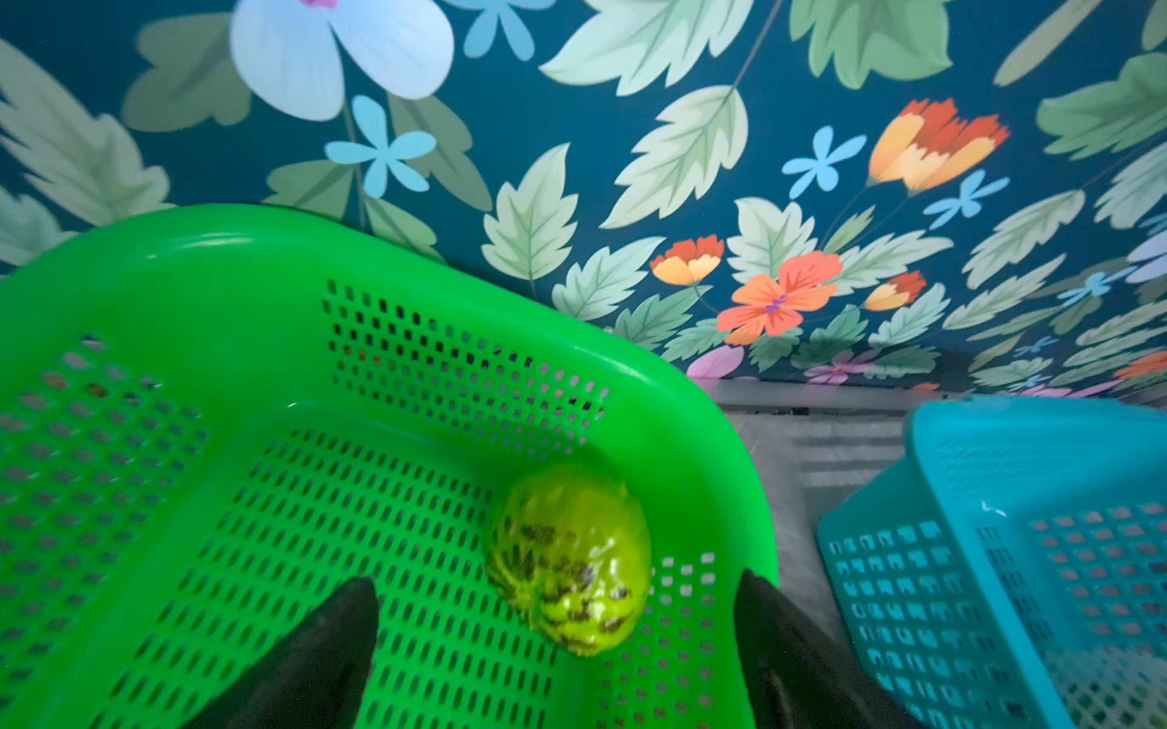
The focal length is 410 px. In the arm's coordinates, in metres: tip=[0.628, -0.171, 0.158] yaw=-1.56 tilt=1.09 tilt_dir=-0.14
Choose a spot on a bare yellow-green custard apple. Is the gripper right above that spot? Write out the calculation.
Bare yellow-green custard apple: pixel (569, 550)
Spot straight below the gripper: (492, 631)
Error right in the picture ≈ 0.019 m
Error up in the picture ≈ 0.022 m
Picture right, in the arm's axes = (cos(yaw), sin(yaw)) = (cos(-1.56), sin(-1.56)) = (0.011, -1.000)
Picture up, in the arm's axes = (-sin(yaw), cos(yaw)) = (1.000, 0.011)
Move = error right × picture right + error up × picture up = 0.019 × (0.011, -1.000) + 0.022 × (1.000, 0.011) = (0.022, -0.019) m
New position = tip + move = (0.628, -0.171) + (0.022, -0.019) = (0.650, -0.190) m
Distance to move = √(0.022² + (-0.019)²) = 0.029 m
Lined up (within 0.02 m)? 0.029 ≥ 0.02, so no
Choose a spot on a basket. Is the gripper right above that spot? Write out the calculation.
Basket: pixel (277, 398)
Spot straight below the gripper: (492, 631)
Error right in the picture ≈ -0.123 m
Error up in the picture ≈ 0.095 m
Picture right, in the arm's axes = (cos(yaw), sin(yaw)) = (cos(-1.56), sin(-1.56)) = (0.011, -1.000)
Picture up, in the arm's axes = (-sin(yaw), cos(yaw)) = (1.000, 0.011)
Move = error right × picture right + error up × picture up = -0.123 × (0.011, -1.000) + 0.095 × (1.000, 0.011) = (0.094, 0.124) m
New position = tip + move = (0.628, -0.171) + (0.094, 0.124) = (0.722, -0.047) m
Distance to move = √(0.094² + 0.124²) = 0.156 m
Lined up (within 0.02 m)? 0.156 ≥ 0.02, so no
